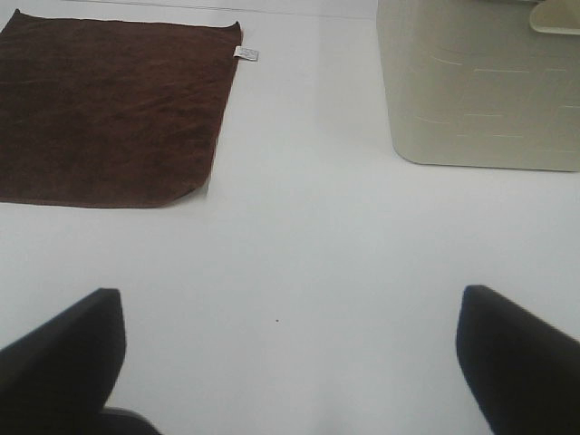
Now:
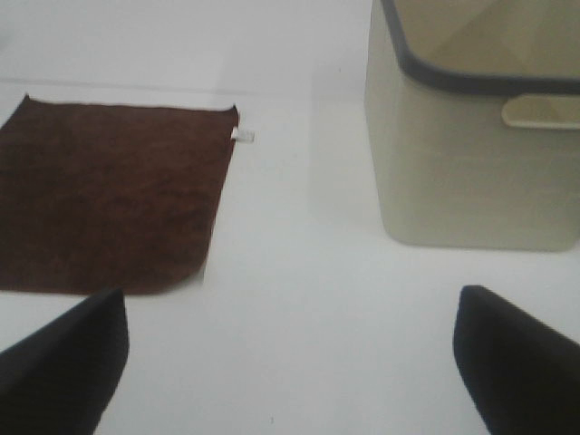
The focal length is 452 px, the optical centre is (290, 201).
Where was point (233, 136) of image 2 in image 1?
[236, 54]
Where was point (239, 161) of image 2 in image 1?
[243, 80]
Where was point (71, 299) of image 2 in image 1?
[72, 209]
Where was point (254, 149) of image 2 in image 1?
[258, 67]
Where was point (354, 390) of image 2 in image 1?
[359, 301]
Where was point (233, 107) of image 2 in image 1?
[236, 24]
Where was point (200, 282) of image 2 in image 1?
[204, 197]
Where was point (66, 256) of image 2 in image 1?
[66, 170]
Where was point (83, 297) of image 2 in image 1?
[86, 210]
